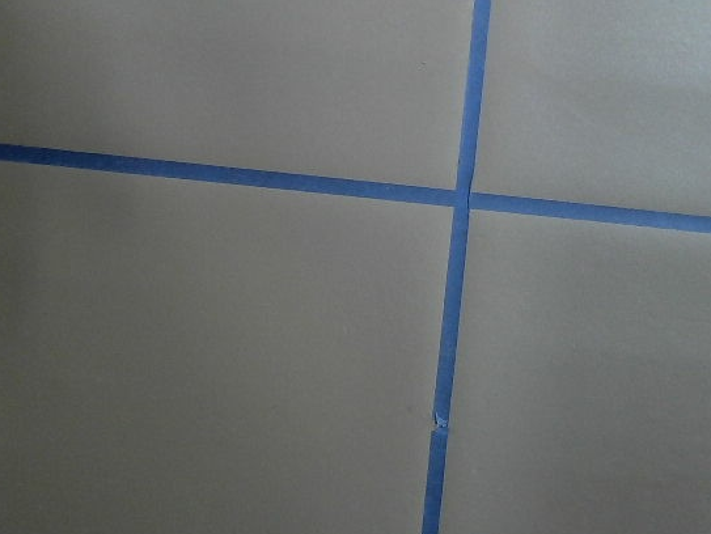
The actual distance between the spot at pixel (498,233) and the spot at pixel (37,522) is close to 32 centimeters.
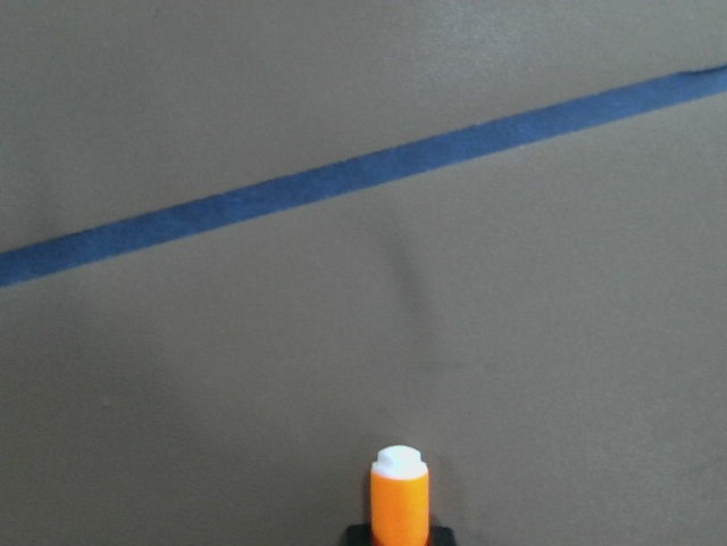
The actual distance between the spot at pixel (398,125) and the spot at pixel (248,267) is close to 6 centimeters.
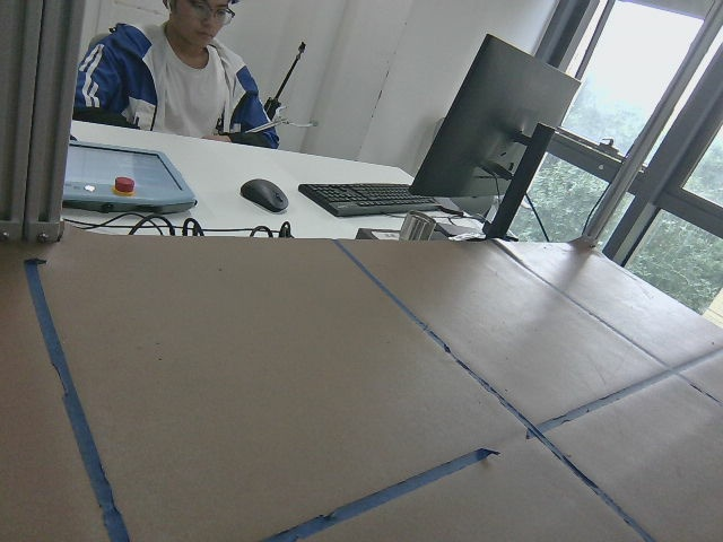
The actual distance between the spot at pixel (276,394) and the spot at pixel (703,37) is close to 115 centimeters.
